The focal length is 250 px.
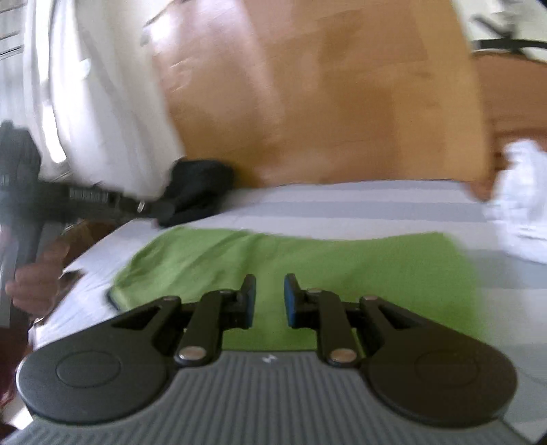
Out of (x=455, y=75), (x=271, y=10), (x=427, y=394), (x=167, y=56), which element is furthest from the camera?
(x=167, y=56)

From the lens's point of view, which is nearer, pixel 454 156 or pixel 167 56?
pixel 454 156

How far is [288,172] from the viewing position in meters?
0.602

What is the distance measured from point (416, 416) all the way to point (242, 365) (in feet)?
0.133

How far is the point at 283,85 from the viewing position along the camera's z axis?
0.505 m

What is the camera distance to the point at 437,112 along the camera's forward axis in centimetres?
34.1

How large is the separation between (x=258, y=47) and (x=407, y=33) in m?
0.332

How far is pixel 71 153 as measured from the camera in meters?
0.866

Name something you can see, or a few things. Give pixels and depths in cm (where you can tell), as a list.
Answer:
- black garment (198, 191): 56.1 cm
- bed (342, 208): 37.8 cm
- white garment (523, 205)

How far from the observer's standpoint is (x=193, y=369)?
0.158 ft

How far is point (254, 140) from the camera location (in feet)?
2.021

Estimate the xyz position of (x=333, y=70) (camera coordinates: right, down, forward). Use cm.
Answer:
(11.8, -29.3, 41.8)

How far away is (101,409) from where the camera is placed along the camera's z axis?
0.106 ft

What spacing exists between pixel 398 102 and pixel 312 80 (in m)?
0.183

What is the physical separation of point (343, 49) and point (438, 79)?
7.19 inches

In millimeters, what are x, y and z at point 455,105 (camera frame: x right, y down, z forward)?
(311, -198, 314)

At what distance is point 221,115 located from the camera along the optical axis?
0.637 meters

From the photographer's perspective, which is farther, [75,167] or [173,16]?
[75,167]
